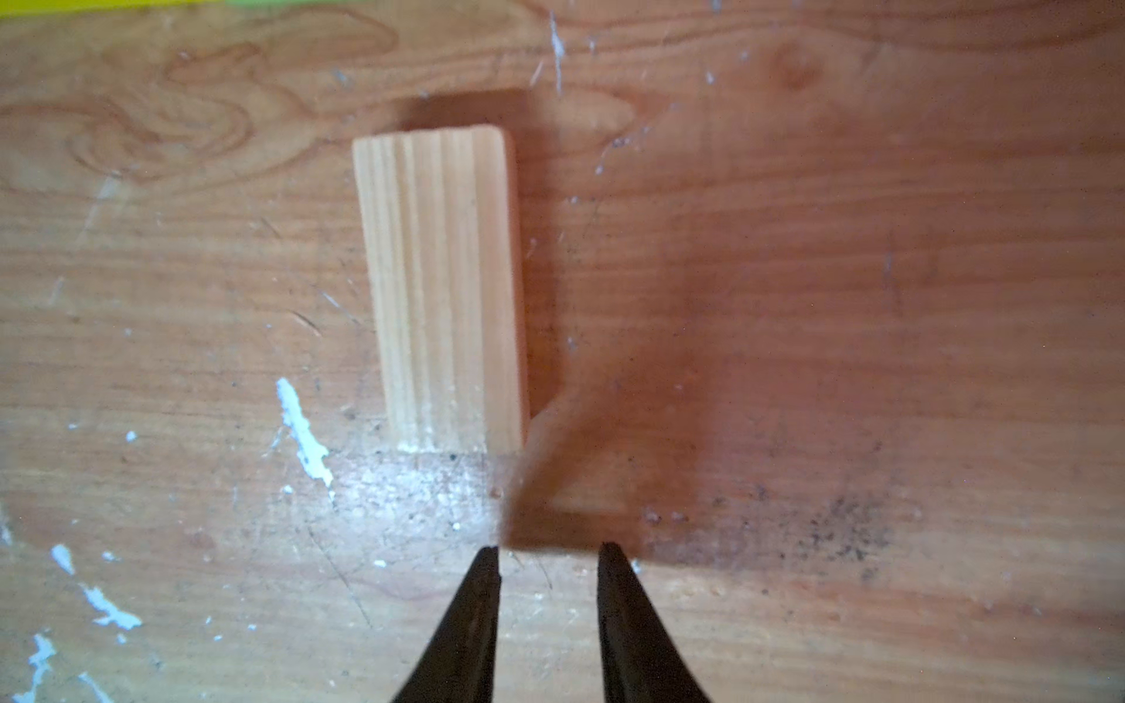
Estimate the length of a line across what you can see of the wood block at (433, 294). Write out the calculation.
Actual size ≈ 3.1 cm
Opposite edges: (373, 299), (521, 287)
Apparent size = sqrt((521 - 373)^2 + (299 - 287)^2) = 148 px
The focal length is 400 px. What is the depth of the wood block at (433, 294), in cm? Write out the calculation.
Distance from the camera = focal length * actual size / apparent size = 400 * 3.1 / 148 = 8.4 cm
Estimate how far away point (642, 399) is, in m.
0.094
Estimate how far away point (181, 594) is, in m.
0.118
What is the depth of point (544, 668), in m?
0.112
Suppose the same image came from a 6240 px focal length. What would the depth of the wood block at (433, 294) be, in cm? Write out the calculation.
Distance from the camera = focal length * actual size / apparent size = 6240 * 3.1 / 148 = 130.7 cm
